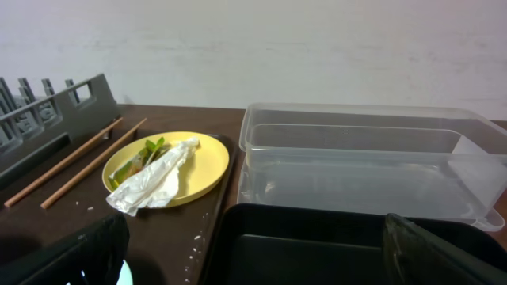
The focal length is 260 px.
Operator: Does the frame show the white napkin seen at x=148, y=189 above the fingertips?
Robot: yes
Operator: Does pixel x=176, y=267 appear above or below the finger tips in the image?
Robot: below
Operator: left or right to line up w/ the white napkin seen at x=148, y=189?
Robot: left
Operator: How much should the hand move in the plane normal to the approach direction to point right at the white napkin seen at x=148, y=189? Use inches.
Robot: left 5.1, down 4.6
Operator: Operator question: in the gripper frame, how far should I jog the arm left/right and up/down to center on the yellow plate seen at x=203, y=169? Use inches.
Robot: left 3.0, down 5.2
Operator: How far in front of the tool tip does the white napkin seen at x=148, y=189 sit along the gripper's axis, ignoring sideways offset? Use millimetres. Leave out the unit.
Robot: 195
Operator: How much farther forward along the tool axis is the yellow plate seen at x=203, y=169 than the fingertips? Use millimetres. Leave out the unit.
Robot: 271
